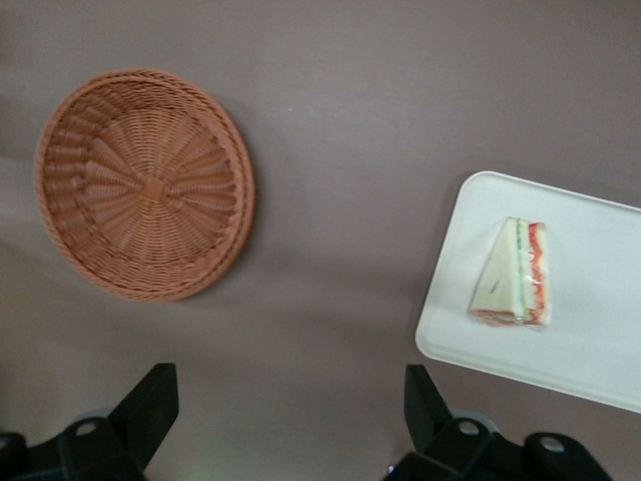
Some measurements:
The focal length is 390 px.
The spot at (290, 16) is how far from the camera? Looks like 19.4 inches.
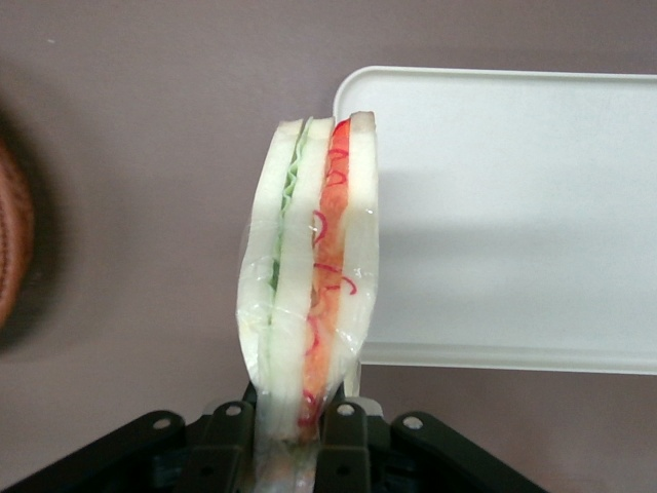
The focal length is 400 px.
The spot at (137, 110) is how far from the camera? Looks like 13.6 inches.
